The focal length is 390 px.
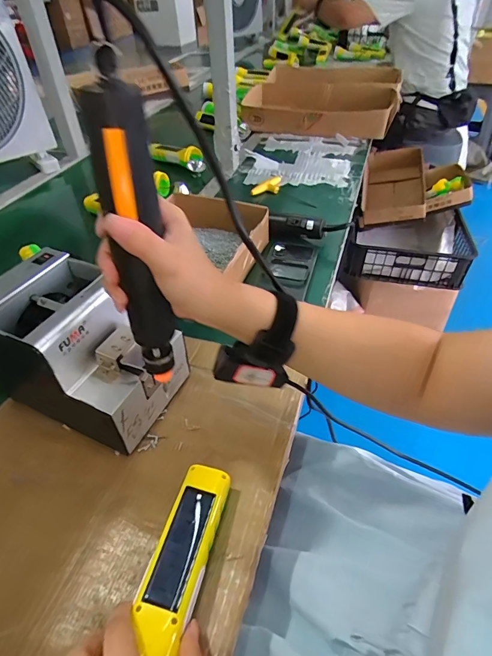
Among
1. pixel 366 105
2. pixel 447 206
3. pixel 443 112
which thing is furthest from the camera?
pixel 443 112

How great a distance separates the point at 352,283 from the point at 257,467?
1092mm

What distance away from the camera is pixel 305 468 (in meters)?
0.552

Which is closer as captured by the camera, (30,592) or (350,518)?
(30,592)

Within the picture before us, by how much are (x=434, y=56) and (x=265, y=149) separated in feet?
3.194

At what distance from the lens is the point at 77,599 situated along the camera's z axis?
324mm

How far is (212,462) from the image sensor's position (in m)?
0.407

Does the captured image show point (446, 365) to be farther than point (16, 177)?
No

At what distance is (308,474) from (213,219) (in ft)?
1.514

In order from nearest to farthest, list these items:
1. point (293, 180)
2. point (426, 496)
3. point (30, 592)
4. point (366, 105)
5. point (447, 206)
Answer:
1. point (30, 592)
2. point (426, 496)
3. point (293, 180)
4. point (366, 105)
5. point (447, 206)

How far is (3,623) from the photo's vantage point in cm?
31.3

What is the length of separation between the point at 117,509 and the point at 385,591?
0.842 feet

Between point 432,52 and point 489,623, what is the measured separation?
1847 millimetres

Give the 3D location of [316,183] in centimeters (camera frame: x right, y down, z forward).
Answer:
(15.8, -32.3, 87.7)

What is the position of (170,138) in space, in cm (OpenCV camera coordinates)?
(-28.0, -69.9, 144.6)

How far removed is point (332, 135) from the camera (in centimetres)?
108.9

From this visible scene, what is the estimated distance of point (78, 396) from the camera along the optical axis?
376mm

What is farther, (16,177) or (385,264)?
(385,264)

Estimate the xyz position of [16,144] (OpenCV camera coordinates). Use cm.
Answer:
(-53.3, -42.6, 91.0)

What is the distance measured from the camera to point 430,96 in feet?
5.080

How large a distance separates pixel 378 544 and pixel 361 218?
126.3cm

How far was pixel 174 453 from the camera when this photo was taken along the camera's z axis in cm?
41.7

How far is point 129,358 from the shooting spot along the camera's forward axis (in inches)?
15.35
